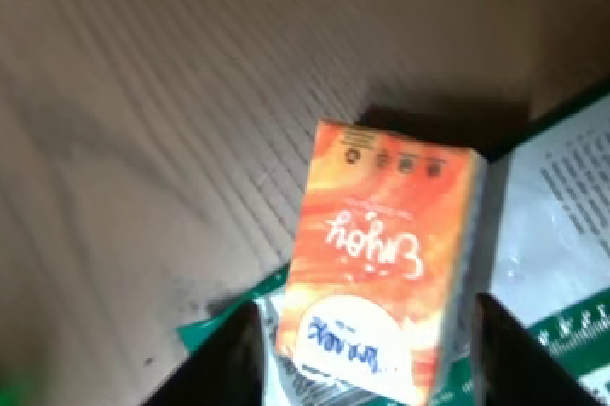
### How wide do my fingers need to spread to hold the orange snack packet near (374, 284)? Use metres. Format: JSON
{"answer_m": 0.051}

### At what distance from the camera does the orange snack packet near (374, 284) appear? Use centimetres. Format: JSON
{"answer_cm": 15.9}

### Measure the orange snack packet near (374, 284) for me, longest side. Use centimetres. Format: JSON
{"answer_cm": 7.3}

